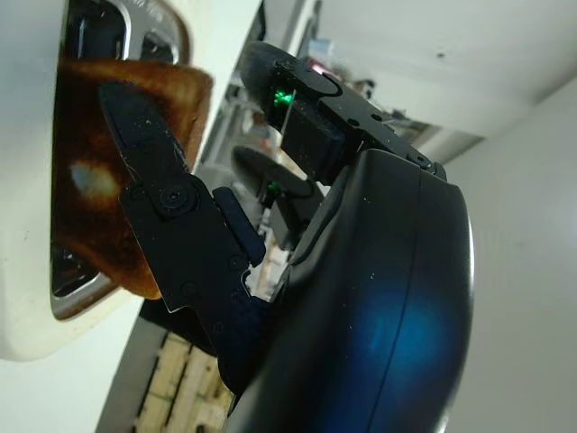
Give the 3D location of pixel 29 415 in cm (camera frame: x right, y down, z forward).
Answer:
(-28.8, 23.5, 29.7)

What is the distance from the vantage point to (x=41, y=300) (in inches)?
3.95

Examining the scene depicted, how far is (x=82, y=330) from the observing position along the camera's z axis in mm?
131

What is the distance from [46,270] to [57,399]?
398 millimetres

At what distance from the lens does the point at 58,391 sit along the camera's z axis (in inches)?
13.67

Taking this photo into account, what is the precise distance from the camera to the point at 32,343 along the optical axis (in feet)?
0.336

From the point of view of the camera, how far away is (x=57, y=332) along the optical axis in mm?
114

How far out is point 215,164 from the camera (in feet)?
9.728

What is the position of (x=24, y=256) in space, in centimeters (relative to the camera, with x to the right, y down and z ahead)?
(-8.5, 1.5, 8.9)

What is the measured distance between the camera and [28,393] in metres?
0.285

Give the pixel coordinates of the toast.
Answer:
[100, 179]

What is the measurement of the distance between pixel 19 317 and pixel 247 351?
0.288ft

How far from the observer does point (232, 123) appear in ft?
10.003
